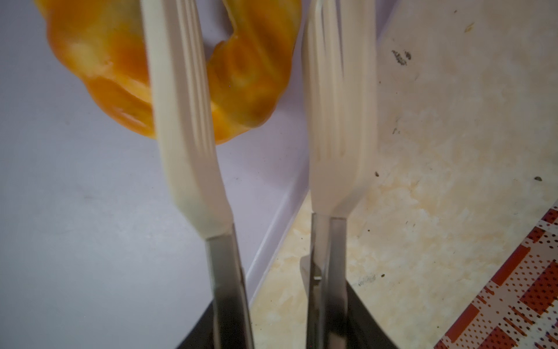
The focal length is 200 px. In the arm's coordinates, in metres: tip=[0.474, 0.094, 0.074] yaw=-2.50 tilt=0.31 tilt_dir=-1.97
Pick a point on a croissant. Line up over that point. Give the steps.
Croissant: at (94, 29)
Where the gripper would land: (261, 223)
Gap right in the image ≈ -0.065 m
Gap up in the image ≈ 0.101 m
Image right, in the arm's axes = (cos(yaw), sin(yaw)) = (cos(-2.50), sin(-2.50)) = (-0.801, -0.598)
Image up, in the arm's axes = (-sin(yaw), cos(yaw)) = (0.598, -0.801)
Move = gap right × image right + gap up × image up = -0.065 × (-0.801, -0.598) + 0.101 × (0.598, -0.801) = (0.112, -0.042) m
Target = tip + move = (0.474, 0.094) + (0.112, -0.042) = (0.586, 0.052) m
Distance to move = √(0.112² + (-0.042)²) = 0.120 m
Lined up before moving (within 0.02 m)? 0.120 ≥ 0.02, so no
